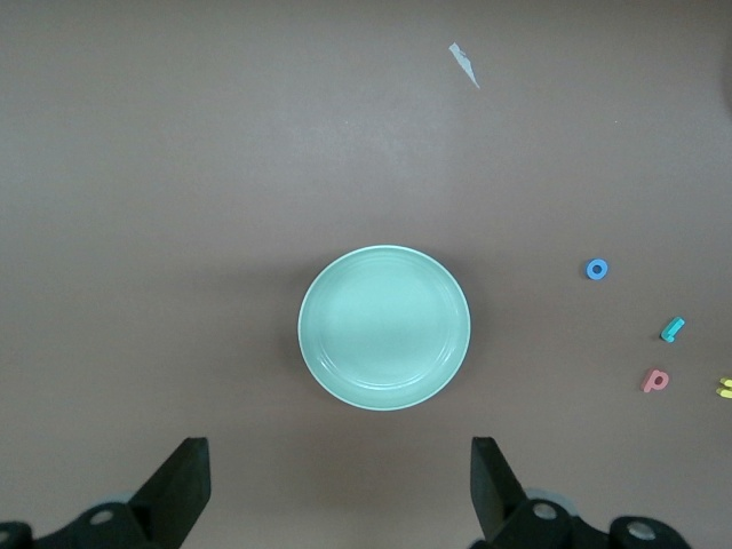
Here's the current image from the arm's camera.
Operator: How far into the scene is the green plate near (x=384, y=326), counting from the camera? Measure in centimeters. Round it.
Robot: 53 cm
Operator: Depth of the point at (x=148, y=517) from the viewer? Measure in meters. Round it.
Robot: 0.11 m
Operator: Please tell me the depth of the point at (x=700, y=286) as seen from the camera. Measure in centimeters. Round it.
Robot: 54 cm
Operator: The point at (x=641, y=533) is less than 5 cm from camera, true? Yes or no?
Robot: no
